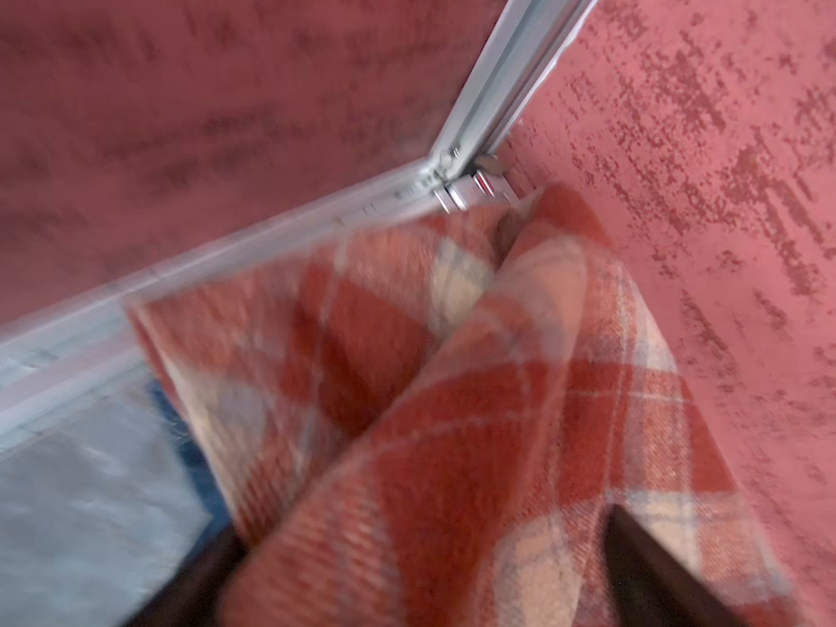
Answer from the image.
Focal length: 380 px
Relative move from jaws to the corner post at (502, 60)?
Right: 2.0 in; up: 4.4 in; forward: 8.9 in
